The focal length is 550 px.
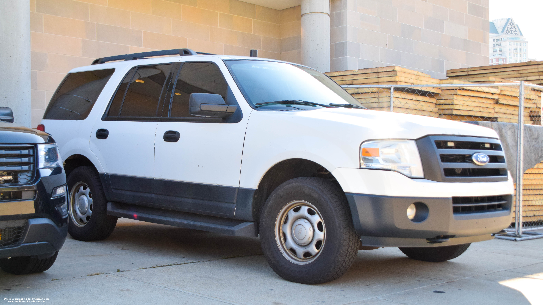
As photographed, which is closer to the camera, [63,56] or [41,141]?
[41,141]

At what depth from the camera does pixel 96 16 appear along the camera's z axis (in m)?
12.0

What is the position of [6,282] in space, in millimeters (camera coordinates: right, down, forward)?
(-2152, 1062, 4434)

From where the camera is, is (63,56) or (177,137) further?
(63,56)

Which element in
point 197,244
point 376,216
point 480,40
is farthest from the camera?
point 480,40

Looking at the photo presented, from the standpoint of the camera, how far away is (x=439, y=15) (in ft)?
54.6

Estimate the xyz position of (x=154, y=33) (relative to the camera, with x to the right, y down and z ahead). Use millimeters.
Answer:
(-2784, -2836, 13031)

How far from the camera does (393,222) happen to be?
407cm

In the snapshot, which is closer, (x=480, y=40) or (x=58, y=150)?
(x=58, y=150)

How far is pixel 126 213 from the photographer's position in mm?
5914

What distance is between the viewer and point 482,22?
18.3 m

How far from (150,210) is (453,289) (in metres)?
3.12

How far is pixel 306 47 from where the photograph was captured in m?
13.3

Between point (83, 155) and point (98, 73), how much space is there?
3.54 feet

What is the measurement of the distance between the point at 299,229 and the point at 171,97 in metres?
2.13

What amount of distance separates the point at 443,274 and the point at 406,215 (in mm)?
1348

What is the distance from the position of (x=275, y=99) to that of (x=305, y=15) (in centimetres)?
868

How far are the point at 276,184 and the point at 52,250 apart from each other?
1.96 metres

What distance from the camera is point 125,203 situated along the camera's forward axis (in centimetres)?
611

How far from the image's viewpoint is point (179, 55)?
615cm

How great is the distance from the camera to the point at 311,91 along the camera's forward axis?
214 inches

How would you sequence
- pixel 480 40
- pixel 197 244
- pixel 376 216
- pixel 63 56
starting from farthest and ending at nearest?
pixel 480 40, pixel 63 56, pixel 197 244, pixel 376 216

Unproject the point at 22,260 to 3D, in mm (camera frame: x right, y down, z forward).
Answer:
(-2118, 920, 4641)
